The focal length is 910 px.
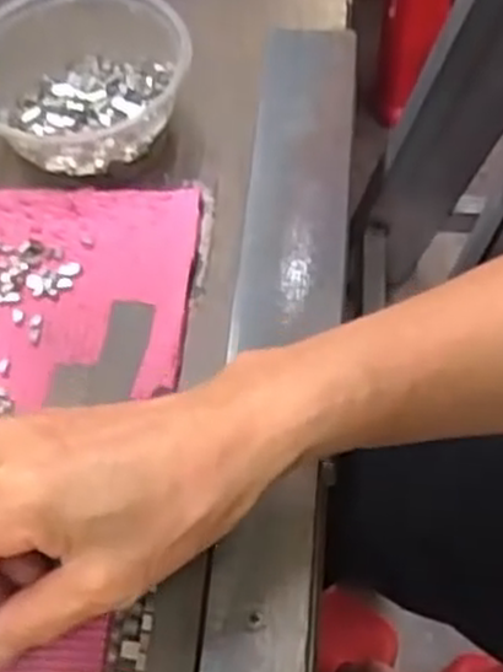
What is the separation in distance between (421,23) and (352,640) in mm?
969

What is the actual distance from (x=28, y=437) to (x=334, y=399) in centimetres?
10.0

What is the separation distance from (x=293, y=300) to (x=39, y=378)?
11.6 centimetres

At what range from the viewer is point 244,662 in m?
0.333

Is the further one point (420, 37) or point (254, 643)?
point (420, 37)

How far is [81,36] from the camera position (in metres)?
0.473

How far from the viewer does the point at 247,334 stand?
40.3cm

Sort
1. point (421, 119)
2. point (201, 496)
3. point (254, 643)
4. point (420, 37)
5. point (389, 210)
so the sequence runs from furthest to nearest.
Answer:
point (420, 37) → point (389, 210) → point (421, 119) → point (254, 643) → point (201, 496)

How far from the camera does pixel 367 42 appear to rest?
1488mm

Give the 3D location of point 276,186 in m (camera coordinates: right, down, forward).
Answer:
(0.012, -0.073, 0.445)

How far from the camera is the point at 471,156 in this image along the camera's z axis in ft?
3.264

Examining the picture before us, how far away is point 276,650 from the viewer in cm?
33.5

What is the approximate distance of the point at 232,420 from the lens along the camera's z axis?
29.7 centimetres

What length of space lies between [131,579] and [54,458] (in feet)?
0.152

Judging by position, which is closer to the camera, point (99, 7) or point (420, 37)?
point (99, 7)

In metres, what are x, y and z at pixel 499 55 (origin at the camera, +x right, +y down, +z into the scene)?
(0.229, -0.257, 0.836)

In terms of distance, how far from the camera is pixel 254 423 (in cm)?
29.7

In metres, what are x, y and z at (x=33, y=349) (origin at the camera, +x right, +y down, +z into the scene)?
(-0.095, 0.006, 0.400)

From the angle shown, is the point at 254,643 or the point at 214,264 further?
the point at 214,264

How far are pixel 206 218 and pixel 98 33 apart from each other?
4.50 inches

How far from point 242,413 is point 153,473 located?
1.38 inches

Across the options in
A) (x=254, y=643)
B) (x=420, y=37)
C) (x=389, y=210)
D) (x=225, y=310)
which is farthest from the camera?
(x=420, y=37)

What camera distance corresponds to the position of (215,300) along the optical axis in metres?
0.417
